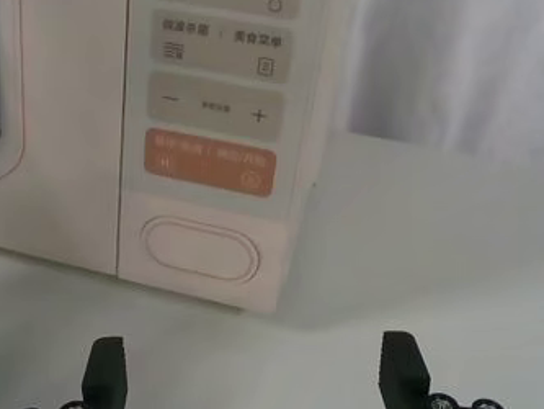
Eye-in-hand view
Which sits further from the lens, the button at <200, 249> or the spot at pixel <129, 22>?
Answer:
The button at <200, 249>
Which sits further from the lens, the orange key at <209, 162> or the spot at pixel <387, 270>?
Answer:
The spot at pixel <387, 270>
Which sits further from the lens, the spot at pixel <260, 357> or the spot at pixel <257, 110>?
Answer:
The spot at pixel <260, 357>
